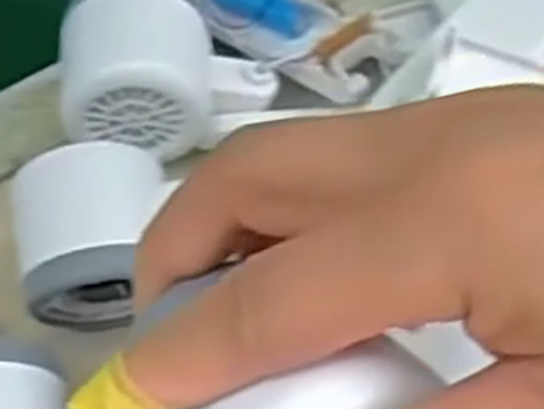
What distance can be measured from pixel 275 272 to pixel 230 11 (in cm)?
30.7

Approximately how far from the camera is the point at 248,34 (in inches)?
18.61

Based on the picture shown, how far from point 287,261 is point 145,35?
0.812ft

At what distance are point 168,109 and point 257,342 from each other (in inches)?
9.54

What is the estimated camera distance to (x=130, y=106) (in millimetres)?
419

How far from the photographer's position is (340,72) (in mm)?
444

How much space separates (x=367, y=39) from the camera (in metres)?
0.454

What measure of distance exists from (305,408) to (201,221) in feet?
0.153

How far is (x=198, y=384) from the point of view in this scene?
19.4cm

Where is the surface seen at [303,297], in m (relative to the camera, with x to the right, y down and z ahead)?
(0.005, 0.016, 0.187)

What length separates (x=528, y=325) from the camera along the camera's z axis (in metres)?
0.179

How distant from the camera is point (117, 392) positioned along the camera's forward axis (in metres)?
0.199

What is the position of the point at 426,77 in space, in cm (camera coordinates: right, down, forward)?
(5.6, -4.6, 42.3)

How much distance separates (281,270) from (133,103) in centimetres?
24.2

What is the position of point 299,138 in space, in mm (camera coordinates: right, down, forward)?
(5, -12, 214)

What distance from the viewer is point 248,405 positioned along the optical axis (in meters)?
0.196

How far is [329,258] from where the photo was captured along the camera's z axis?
0.186 meters
